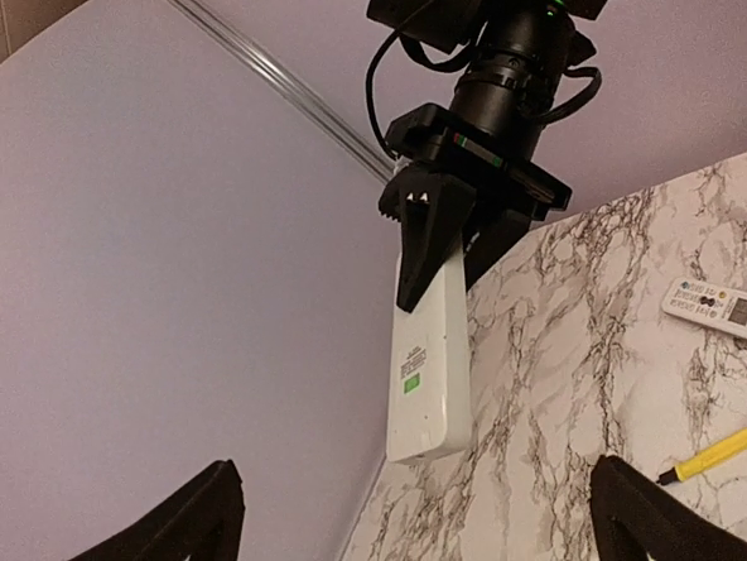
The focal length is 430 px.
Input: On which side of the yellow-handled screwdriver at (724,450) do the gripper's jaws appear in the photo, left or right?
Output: Left.
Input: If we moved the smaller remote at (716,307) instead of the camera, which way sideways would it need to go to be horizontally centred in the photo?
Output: Left.
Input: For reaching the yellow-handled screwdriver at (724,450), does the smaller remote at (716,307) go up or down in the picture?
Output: Down.
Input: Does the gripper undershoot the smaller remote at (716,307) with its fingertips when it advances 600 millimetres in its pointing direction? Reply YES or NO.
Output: NO.
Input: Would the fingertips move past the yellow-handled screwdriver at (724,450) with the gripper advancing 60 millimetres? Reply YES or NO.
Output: NO.
